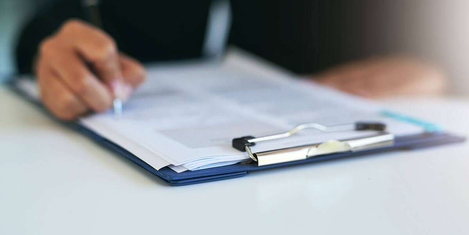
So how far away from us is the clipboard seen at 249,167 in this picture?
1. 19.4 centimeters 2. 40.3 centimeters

2. 40.3 centimeters

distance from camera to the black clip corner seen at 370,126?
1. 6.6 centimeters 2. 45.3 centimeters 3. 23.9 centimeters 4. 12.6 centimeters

2. 45.3 centimeters

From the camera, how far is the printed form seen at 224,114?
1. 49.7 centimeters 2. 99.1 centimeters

1. 49.7 centimeters

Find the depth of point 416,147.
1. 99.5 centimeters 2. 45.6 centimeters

2. 45.6 centimeters

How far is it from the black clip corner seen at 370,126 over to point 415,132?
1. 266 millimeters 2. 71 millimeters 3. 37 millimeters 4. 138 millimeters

3. 37 millimeters

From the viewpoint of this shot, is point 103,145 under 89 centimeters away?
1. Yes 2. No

1. Yes

